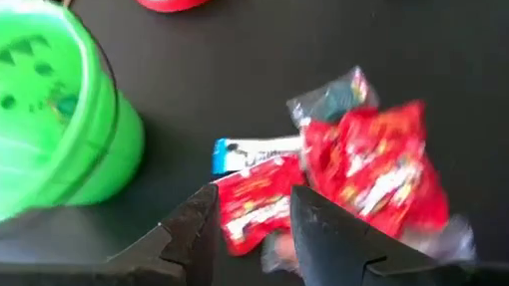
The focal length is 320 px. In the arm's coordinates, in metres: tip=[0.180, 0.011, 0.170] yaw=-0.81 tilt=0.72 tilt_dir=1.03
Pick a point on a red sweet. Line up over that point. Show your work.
Red sweet: pixel (251, 211)
Going straight down, the gripper lands at: (290, 236)
Error right in the image ≈ -0.031 m
Error up in the image ≈ 0.021 m
Image right, in the arm's axes = (cos(yaw), sin(yaw)) = (cos(-0.81), sin(-0.81)) = (0.689, -0.724)
Image up, in the arm's axes = (-sin(yaw), cos(yaw)) = (0.724, 0.689)
Move = error right × image right + error up × image up = -0.031 × (0.689, -0.724) + 0.021 × (0.724, 0.689) = (-0.006, 0.037) m
Goal = tip + move = (0.180, 0.011) + (-0.006, 0.037) = (0.174, 0.048) m
Length of the move = √((-0.006)² + 0.037²) = 0.037 m
Already lined up (within 0.02 m)? 0.037 ≥ 0.02, so no
